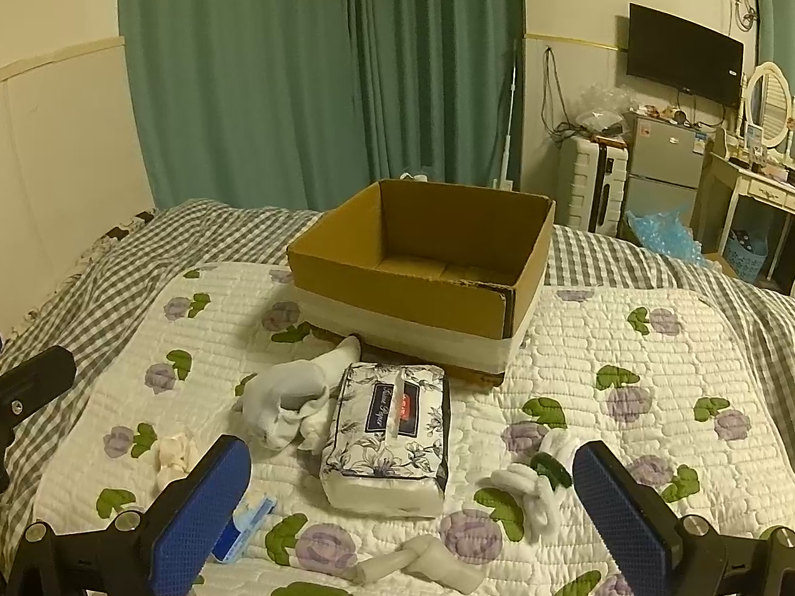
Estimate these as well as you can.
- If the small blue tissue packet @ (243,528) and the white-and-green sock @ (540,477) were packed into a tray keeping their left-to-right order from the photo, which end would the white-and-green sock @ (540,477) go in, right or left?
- right
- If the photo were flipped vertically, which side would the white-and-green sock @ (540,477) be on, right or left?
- right
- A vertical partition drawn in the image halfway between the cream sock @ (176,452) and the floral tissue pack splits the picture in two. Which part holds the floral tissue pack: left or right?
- right
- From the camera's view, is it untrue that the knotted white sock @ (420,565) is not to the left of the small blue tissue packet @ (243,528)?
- no
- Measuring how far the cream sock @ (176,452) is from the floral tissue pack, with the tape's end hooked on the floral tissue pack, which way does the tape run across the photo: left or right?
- left
